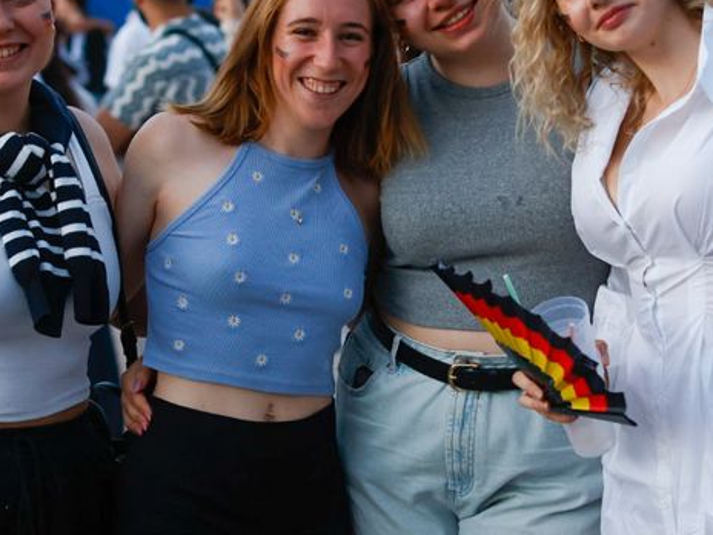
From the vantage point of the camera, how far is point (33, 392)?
271 centimetres

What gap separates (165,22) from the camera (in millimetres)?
6819

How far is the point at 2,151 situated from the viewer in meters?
2.64

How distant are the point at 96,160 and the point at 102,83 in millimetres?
9715

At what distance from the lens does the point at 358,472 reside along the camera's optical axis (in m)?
3.17

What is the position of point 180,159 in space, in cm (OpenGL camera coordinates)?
(-34, 21, -310)

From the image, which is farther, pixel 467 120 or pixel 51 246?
pixel 467 120

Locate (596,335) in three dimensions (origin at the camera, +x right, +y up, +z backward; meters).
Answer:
(0.43, -0.12, -2.86)

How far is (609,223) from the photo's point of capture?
2.76 m

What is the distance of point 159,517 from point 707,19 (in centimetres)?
133

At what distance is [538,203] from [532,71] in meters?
0.26

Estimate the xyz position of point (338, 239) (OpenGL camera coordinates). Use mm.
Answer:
(-34, 56, -3093)

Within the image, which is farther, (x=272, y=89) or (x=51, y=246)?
(x=272, y=89)

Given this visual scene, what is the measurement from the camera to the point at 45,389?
273 cm

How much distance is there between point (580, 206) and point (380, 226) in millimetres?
512

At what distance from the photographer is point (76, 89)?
5845mm

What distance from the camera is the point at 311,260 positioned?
3.04 metres

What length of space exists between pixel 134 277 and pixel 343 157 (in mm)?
491

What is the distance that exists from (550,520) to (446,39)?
3.18ft

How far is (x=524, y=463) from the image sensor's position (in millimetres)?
3019
